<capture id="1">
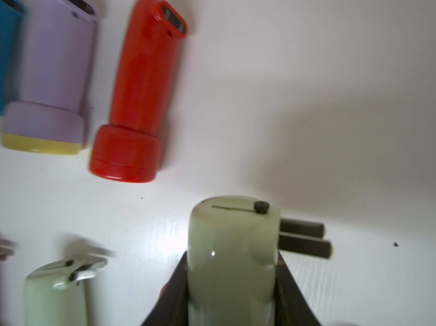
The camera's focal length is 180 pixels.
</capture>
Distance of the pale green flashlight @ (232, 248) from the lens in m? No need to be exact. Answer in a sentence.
From the lens, the pale green flashlight @ (232, 248) is about 0.07 m away.
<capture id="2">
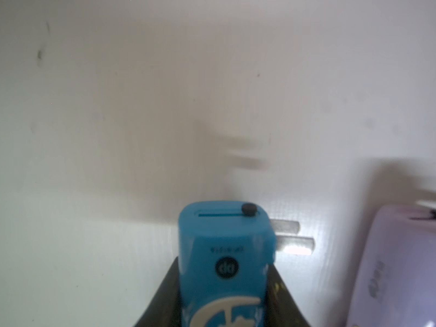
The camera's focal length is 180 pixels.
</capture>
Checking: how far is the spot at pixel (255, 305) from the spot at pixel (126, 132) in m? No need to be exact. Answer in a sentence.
The distance from the spot at pixel (255, 305) to the spot at pixel (126, 132) is 0.10 m.
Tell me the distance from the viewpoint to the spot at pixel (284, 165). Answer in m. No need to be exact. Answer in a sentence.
From the viewpoint of this photo, the spot at pixel (284, 165) is 0.10 m away.
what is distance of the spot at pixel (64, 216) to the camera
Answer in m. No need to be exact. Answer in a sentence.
The distance between the lens and the spot at pixel (64, 216) is 0.11 m.
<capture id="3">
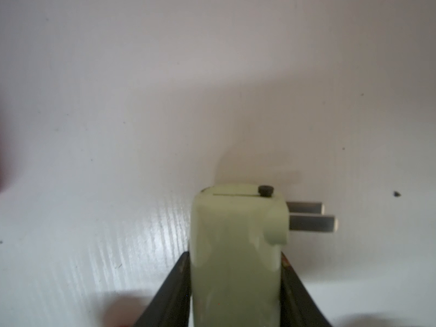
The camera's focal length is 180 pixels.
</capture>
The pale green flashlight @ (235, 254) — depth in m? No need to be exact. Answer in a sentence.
Relative to the camera, the pale green flashlight @ (235, 254) sits at a depth of 0.07 m.
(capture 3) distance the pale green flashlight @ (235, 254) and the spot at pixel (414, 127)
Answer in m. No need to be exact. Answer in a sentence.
From the pale green flashlight @ (235, 254) to the spot at pixel (414, 127) it is 0.10 m.
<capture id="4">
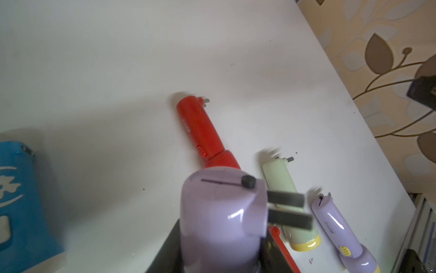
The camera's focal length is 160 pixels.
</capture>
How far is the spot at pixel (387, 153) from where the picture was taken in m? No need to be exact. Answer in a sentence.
The distance between the lens and the spot at pixel (387, 153) is 0.51 m.
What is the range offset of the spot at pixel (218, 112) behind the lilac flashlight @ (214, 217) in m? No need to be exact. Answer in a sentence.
Depth-wise, the spot at pixel (218, 112) exceeds the lilac flashlight @ (214, 217) by 0.20 m.
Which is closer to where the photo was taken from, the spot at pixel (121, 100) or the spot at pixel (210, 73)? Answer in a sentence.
Between the spot at pixel (121, 100) and the spot at pixel (210, 73), the one closer to the camera is the spot at pixel (121, 100).
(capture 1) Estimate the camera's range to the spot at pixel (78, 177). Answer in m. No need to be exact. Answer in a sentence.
In camera coordinates, the spot at pixel (78, 177) has a depth of 0.17 m.
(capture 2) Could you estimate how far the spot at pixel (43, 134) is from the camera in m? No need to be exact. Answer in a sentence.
The camera sees the spot at pixel (43, 134) at a depth of 0.10 m.
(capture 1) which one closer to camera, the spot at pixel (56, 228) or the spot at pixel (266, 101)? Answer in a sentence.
Measured from the camera, the closer of the spot at pixel (56, 228) and the spot at pixel (266, 101) is the spot at pixel (266, 101).
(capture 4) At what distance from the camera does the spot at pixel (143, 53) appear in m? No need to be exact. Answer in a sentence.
The distance between the lens and the spot at pixel (143, 53) is 0.25 m.
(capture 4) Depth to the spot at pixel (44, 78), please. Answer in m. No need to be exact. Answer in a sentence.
The range from the camera to the spot at pixel (44, 78) is 0.19 m.
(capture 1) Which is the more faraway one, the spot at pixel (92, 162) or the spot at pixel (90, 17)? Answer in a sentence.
Between the spot at pixel (90, 17) and the spot at pixel (92, 162), the one that lies farther from the camera is the spot at pixel (90, 17).
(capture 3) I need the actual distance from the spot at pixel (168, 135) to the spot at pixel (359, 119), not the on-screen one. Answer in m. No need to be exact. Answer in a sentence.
A straight line from the spot at pixel (168, 135) to the spot at pixel (359, 119) would be 0.09 m long.
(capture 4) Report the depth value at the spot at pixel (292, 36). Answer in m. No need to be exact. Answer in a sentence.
The picture puts the spot at pixel (292, 36) at a depth of 0.45 m.
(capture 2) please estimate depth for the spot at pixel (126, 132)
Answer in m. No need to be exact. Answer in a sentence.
The camera is separated from the spot at pixel (126, 132) by 0.10 m.
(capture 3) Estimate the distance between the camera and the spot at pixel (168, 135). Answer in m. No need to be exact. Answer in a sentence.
Relative to the camera, the spot at pixel (168, 135) sits at a depth of 0.09 m.
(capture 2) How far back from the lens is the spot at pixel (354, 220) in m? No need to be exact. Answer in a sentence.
The camera's distance to the spot at pixel (354, 220) comes out to 0.10 m.
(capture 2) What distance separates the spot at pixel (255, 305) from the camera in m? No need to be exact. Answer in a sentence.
The range from the camera to the spot at pixel (255, 305) is 0.07 m.
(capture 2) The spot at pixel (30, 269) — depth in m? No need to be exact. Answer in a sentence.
The spot at pixel (30, 269) has a depth from the camera of 0.13 m.
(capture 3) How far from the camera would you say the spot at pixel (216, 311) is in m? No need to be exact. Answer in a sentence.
The picture puts the spot at pixel (216, 311) at a depth of 0.07 m.
